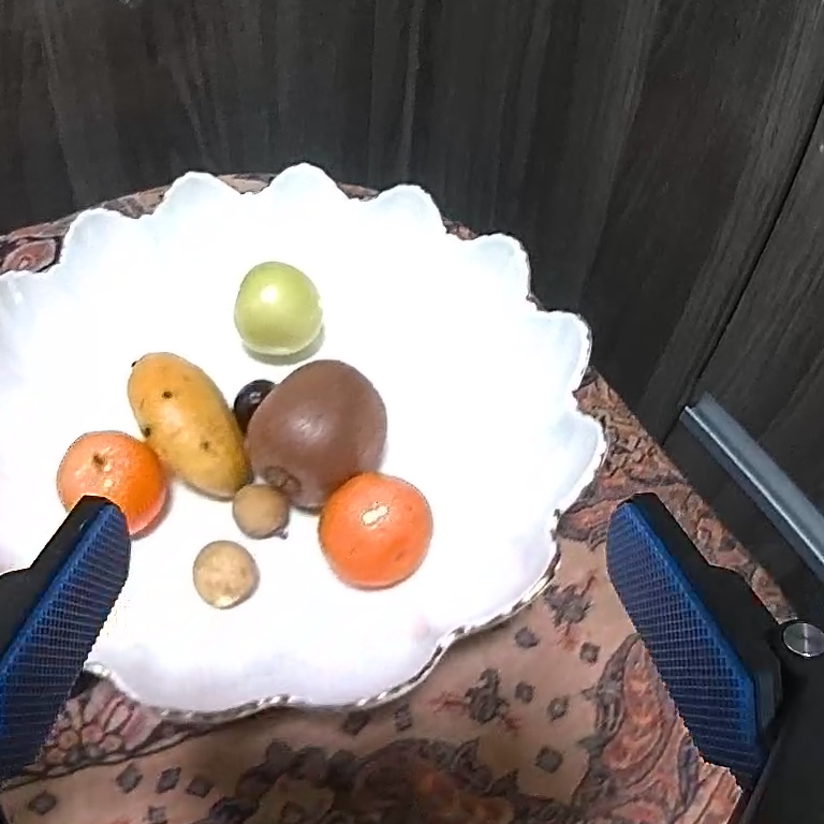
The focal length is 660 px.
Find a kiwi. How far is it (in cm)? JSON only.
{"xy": [318, 431], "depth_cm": 25.7}
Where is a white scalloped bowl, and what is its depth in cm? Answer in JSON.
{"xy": [466, 608], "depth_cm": 21.3}
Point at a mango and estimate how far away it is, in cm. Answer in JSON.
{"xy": [187, 423], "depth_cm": 26.5}
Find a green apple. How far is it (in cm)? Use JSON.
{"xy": [280, 308], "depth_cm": 32.4}
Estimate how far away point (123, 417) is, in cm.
31.6
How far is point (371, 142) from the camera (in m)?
0.654
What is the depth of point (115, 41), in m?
0.466
